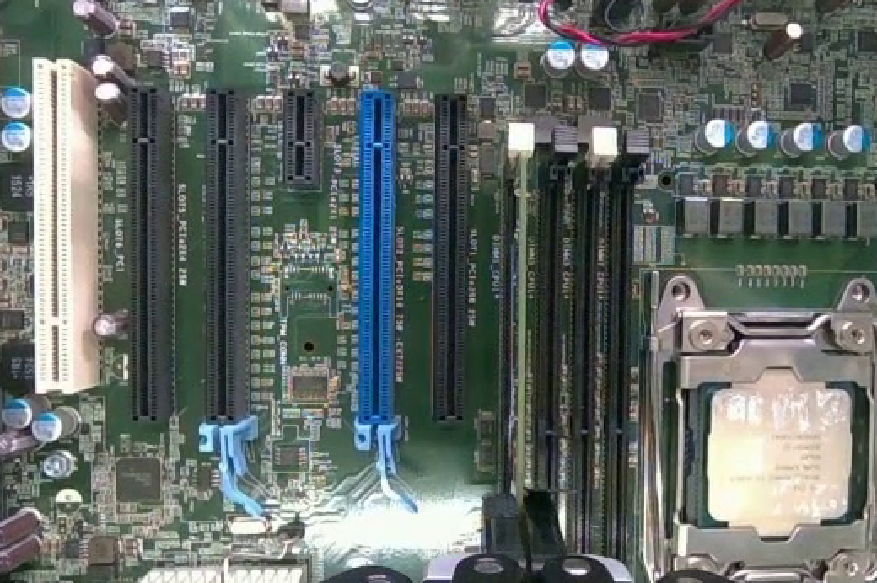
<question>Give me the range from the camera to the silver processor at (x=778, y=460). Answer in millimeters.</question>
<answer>192 millimeters.</answer>
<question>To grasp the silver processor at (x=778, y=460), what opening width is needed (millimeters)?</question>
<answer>44 millimeters.</answer>
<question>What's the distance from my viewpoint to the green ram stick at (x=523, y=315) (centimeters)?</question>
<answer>18.5 centimeters.</answer>
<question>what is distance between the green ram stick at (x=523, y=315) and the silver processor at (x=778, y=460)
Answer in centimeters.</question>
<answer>8.6 centimeters.</answer>
